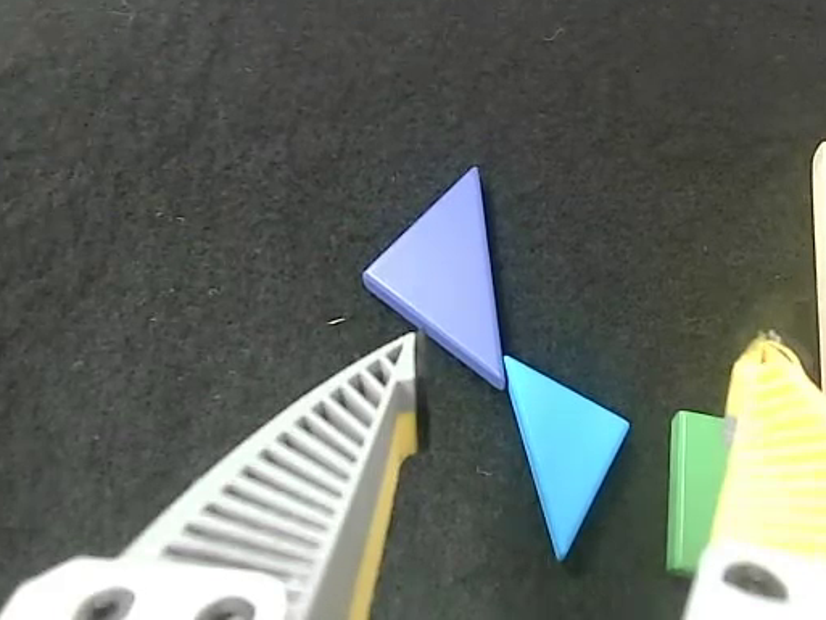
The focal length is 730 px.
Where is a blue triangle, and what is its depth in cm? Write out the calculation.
Pixel: (564, 451)
Endpoints: (527, 460), (629, 430)
Size in the image = √((629 - 527)² + (460 - 430)²) = 106 px
Actual size ≈ 2.5 cm
Depth = focal length · actual size / size in the image = 730 · 2.5 / 106 = 17.2 cm
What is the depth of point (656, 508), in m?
0.171
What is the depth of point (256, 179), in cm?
22.0
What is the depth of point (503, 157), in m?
0.223
